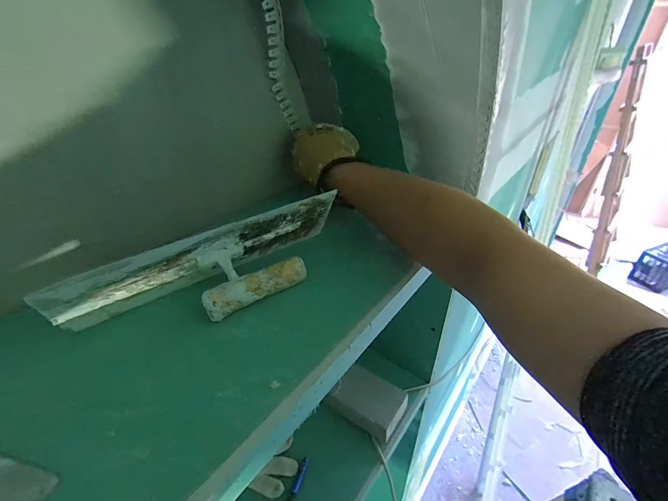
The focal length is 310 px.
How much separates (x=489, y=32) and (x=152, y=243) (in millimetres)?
472

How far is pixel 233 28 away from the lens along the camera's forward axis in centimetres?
41.2

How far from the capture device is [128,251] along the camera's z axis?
0.41 meters

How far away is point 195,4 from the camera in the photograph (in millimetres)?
378

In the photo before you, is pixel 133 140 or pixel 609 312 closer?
pixel 609 312

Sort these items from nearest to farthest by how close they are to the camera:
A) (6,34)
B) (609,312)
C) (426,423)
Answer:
1. (609,312)
2. (6,34)
3. (426,423)

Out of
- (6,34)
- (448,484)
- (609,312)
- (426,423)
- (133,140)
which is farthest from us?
(448,484)

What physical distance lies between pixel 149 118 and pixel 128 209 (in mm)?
119

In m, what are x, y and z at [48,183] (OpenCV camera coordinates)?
(-0.299, -0.070, 0.329)

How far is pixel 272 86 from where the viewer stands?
48.1 centimetres

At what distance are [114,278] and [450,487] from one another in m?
2.23

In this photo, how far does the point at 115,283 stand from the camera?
0.28 m

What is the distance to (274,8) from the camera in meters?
0.41

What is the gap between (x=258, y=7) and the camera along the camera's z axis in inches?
15.96

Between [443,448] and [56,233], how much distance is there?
2.29 metres

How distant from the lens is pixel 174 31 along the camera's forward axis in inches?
15.03

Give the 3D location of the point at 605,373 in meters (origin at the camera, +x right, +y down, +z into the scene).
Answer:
(0.153, 0.070, 0.178)

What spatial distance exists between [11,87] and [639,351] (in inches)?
20.68

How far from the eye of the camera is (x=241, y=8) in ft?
1.31

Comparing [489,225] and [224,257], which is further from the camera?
[224,257]

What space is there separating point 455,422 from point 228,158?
7.552 feet

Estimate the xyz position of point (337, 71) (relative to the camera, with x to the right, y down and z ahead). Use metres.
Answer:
(0.005, -0.271, 0.476)

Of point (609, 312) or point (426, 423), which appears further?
point (426, 423)
